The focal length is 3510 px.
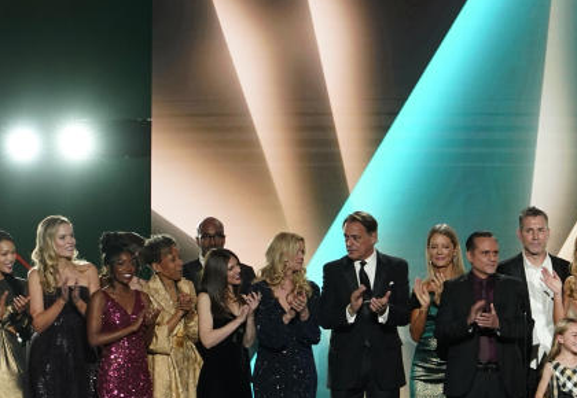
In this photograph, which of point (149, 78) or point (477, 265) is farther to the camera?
point (149, 78)

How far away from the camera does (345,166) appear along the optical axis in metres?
21.3

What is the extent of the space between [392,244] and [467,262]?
1.25m

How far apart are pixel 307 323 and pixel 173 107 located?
3.35 m

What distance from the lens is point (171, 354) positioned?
18167mm

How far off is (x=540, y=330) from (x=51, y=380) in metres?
2.71

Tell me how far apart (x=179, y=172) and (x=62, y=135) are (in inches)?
126

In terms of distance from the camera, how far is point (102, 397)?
18032 millimetres

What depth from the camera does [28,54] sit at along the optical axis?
2437 centimetres

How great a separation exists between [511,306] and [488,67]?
3614 mm

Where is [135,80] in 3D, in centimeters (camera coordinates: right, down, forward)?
(-107, -83, 2445)

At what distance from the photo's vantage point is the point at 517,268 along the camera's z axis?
1917 cm

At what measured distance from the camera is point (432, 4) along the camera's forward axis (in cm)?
2155

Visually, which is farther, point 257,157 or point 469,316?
point 257,157

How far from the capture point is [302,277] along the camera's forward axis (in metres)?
18.4

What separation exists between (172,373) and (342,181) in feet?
11.3

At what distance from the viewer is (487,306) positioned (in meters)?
17.9

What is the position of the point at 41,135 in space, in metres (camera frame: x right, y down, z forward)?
(-1.71, -0.44, 24.32)

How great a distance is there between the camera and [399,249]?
21038mm

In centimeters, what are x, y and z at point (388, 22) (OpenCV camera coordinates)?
(61, -108, 2156)

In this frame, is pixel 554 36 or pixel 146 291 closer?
pixel 146 291
